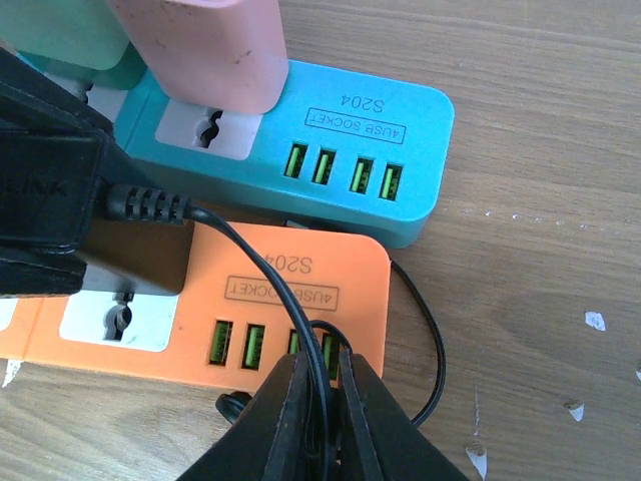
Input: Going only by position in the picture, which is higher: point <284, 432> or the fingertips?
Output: the fingertips
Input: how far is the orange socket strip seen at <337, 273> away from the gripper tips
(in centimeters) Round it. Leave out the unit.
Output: 3
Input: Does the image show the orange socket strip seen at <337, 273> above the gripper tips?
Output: yes
